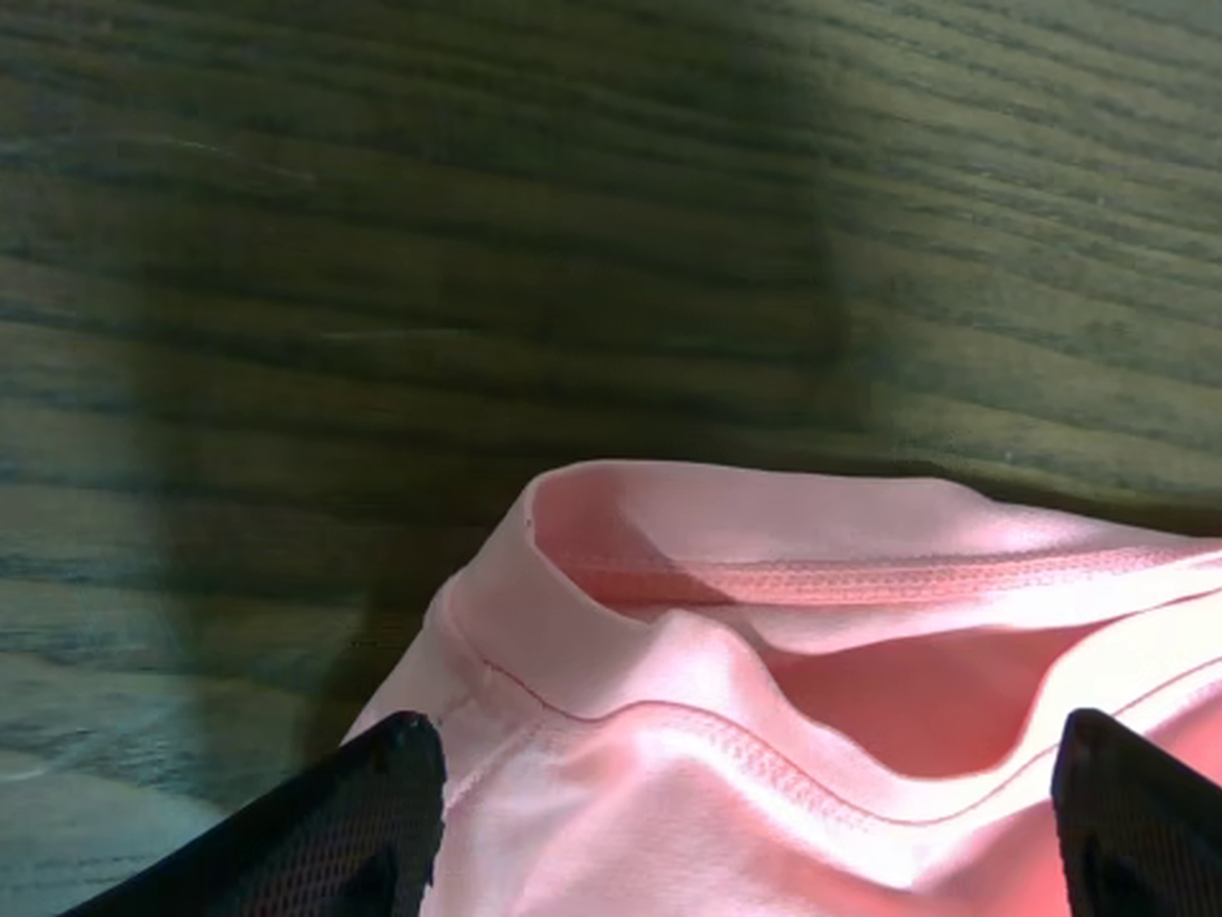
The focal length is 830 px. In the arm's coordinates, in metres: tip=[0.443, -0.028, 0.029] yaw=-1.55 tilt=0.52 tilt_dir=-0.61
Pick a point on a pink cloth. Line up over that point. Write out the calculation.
Pink cloth: at (747, 671)
Going straight down, the gripper lands at: (672, 686)
Offset right in the image ~ 0.012 m
Offset up in the image ~ 0.001 m
Image right, in the arm's axes = (cos(yaw), sin(yaw)) = (cos(-1.55), sin(-1.55)) = (0.021, -1.000)
Image up, in the arm's axes = (-sin(yaw), cos(yaw)) = (1.000, 0.021)
Move = offset right * image right + offset up * image up = 0.012 * (0.021, -1.000) + 0.001 * (1.000, 0.021) = (0.001, -0.012) m
Goal = tip + move = (0.443, -0.028) + (0.001, -0.012) = (0.444, -0.040) m
Length of the move = sqrt(0.001**2 + (-0.012)**2) = 0.012 m
Lined up to begin with (within 0.02 m)? 0.012 < 0.02, so yes
